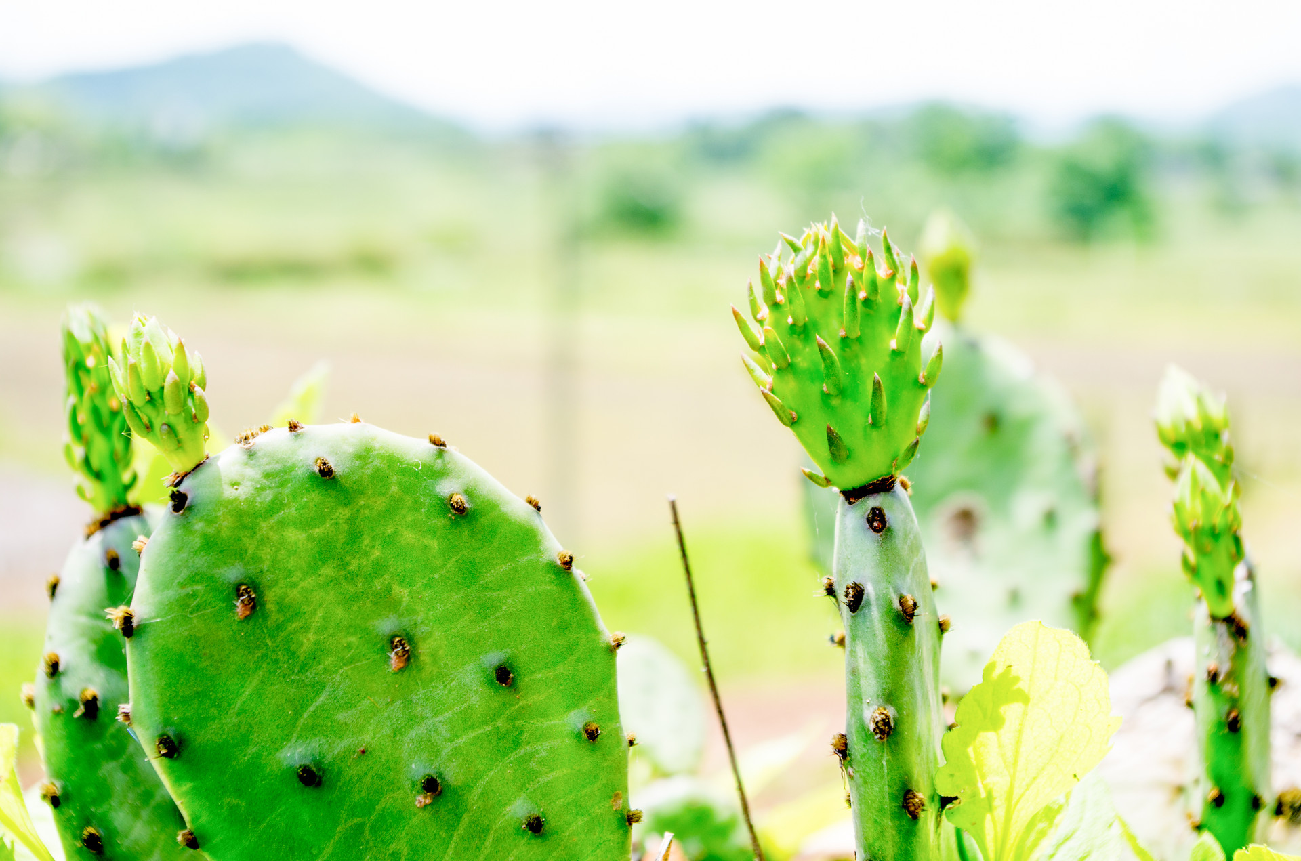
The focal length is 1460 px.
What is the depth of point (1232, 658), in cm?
46.6
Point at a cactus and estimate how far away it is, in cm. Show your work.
Location: (997, 486)
Edges: (954, 216), (977, 681)
Size in the image = sqrt((977 - 954)^2 + (681 - 216)^2) = 466 px
Actual size ≈ 18.0 cm
Distance from the camera = focal length * actual size / size in the image = 1460 * 18.0 / 466 = 56.4 cm
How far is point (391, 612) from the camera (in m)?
0.453
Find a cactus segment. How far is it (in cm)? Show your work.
Location: (845, 351)
Edges: (816, 224), (871, 481)
Size in the image = sqrt((871 - 816)^2 + (481 - 224)^2) = 263 px
Actual size ≈ 7.9 cm
Distance from the camera = focal length * actual size / size in the image = 1460 * 7.9 / 263 = 43.9 cm
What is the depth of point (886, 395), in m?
0.438
